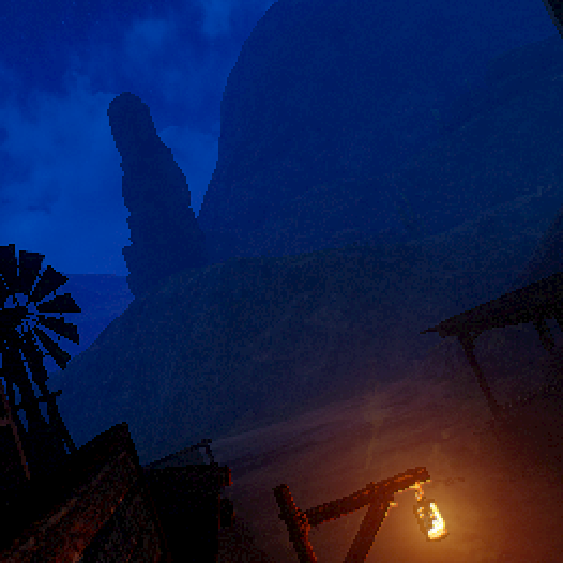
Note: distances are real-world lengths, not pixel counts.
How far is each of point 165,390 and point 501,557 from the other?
48539 mm

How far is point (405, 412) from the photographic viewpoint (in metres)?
32.6

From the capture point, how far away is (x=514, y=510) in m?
16.0

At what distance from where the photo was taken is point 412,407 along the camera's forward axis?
109 feet

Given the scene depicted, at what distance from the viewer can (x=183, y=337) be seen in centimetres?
6221

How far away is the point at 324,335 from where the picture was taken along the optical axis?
51.5 metres

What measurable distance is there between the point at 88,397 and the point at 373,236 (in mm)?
33767

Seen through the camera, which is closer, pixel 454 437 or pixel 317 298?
pixel 454 437

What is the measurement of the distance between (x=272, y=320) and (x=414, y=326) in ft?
34.1

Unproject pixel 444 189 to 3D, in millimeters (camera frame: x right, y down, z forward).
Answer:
(17110, -10624, 82190)

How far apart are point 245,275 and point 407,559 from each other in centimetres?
4771

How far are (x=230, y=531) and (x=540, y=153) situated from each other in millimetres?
65575

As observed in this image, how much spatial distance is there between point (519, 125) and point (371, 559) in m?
68.5

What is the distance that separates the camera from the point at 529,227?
6281cm

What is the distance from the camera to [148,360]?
219 ft

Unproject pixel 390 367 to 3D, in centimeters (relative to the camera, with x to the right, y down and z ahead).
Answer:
(652, 541, 4829)

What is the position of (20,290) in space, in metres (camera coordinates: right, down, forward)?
(-5.24, 0.18, 13.00)

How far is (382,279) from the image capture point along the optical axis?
54891mm

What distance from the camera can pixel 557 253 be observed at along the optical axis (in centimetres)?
3885
